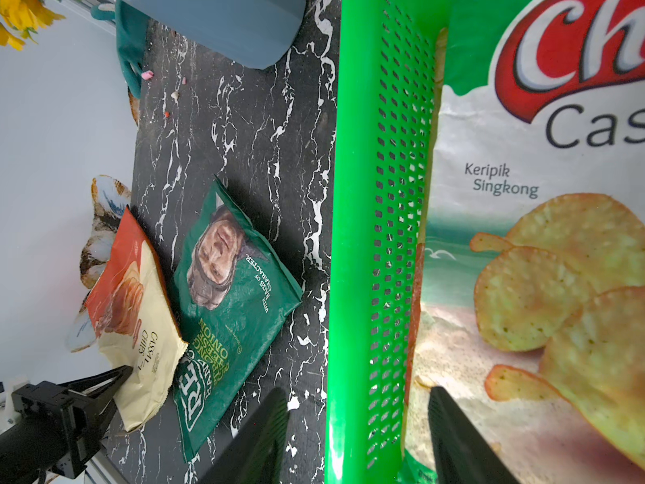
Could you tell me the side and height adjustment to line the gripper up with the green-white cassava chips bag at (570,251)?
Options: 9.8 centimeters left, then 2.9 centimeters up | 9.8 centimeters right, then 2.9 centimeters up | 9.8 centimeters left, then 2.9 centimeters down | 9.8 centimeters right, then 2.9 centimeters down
9.8 centimeters right, then 2.9 centimeters up
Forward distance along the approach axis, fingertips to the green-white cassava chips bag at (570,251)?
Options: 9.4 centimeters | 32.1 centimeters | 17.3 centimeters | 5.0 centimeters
5.0 centimeters
